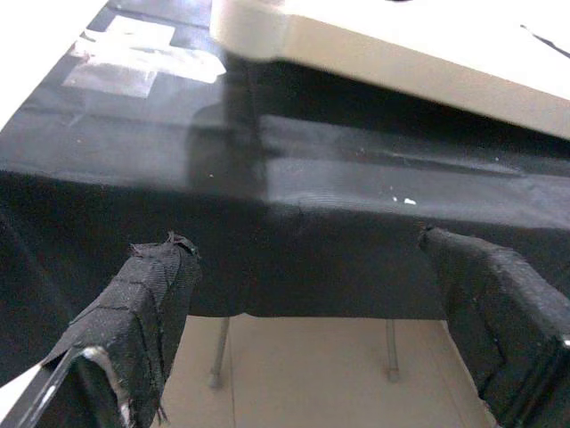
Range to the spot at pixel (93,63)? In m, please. About 0.290 meters
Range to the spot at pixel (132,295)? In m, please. About 0.068 meters
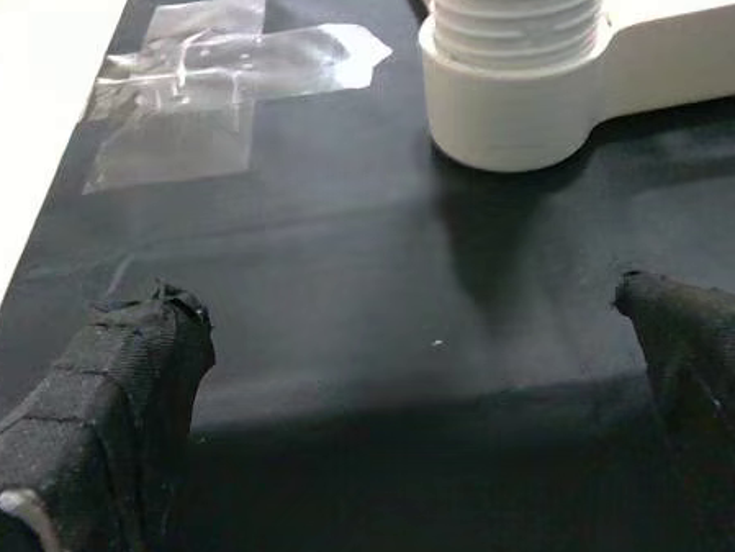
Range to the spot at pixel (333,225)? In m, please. About 0.221 meters
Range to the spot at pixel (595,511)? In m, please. About 0.180 meters
